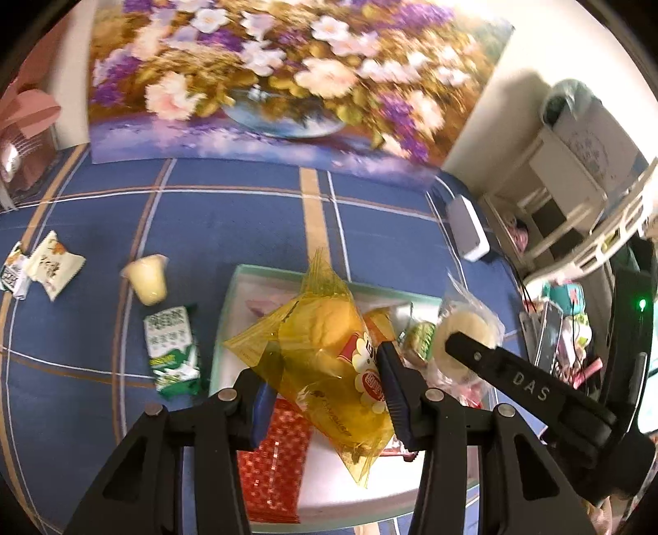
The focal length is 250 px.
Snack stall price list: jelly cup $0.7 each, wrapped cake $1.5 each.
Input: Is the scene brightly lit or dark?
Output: Fairly bright
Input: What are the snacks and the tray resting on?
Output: A table with a blue striped cloth
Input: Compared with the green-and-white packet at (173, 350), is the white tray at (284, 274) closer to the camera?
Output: No.
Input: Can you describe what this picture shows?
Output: Black robot grippers reach over a tray of packaged snacks on a table, with a few more small packets to the left and a flower painting behind.
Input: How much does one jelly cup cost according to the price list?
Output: One jelly cup costs $0.7.
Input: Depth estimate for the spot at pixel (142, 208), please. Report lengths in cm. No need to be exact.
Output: 24 centimetres.
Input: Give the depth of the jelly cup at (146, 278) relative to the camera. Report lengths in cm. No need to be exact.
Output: 18 centimetres.
